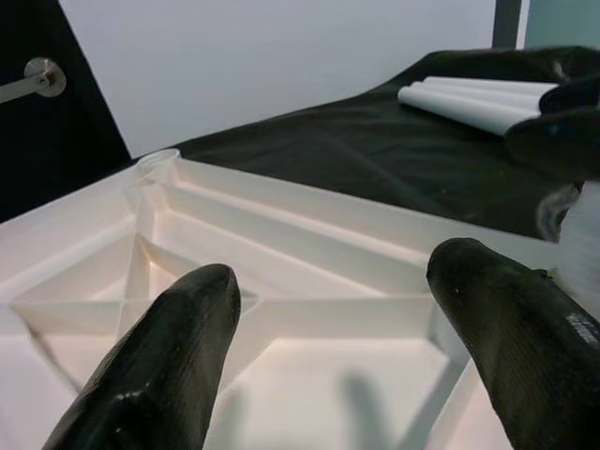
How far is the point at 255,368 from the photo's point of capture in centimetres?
21.2

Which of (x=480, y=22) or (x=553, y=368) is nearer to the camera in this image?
(x=553, y=368)

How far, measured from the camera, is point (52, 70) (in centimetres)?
66.1

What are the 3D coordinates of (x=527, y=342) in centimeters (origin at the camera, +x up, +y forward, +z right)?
(-2.0, 6.6, 3.9)

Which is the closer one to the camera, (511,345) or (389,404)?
(511,345)

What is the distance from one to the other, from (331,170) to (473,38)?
23.90 inches

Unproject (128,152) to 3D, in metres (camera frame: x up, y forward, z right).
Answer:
(0.134, 0.672, -0.314)

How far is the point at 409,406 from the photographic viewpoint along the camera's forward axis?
0.574 feet

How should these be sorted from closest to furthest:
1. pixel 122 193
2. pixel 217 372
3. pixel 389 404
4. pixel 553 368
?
pixel 553 368 < pixel 217 372 < pixel 389 404 < pixel 122 193

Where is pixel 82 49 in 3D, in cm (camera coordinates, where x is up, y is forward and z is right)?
(27.4, 57.7, -34.2)

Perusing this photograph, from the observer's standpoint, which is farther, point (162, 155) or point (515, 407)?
point (162, 155)

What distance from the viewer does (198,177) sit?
43.0 centimetres

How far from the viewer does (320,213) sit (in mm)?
323

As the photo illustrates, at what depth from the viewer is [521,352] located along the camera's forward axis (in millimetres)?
68

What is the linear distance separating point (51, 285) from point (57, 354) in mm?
72

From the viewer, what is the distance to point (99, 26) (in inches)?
22.49

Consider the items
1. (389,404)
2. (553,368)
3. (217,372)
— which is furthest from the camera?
(389,404)

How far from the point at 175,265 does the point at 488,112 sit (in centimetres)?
38.9

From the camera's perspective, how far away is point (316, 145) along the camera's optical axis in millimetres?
515

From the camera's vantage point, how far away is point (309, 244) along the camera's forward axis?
0.292 meters

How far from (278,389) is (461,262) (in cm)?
13.7

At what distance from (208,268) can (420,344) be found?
5.57 inches

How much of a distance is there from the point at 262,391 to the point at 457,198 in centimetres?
24.4
